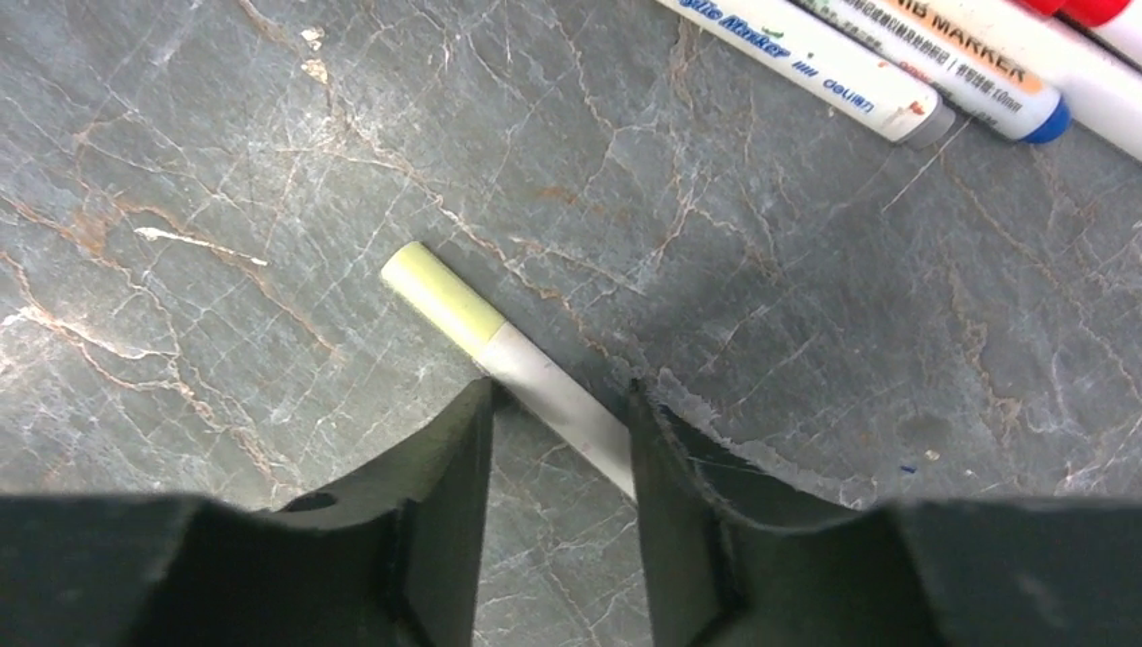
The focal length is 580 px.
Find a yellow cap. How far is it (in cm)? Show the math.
Location: (422, 279)
Opposite edges: (394, 255), (491, 339)
Size in pixels = sqrt((491 - 394)^2 + (339 - 255)^2) = 128 px
Physical size: about 3.1 cm
Distance from the camera = focal length * physical size / size in pixels = 580 * 3.1 / 128 = 14.0 cm
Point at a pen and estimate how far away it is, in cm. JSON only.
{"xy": [766, 27], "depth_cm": 12.5}
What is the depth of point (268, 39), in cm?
13.6
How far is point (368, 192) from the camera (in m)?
0.143
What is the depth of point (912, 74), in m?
0.129
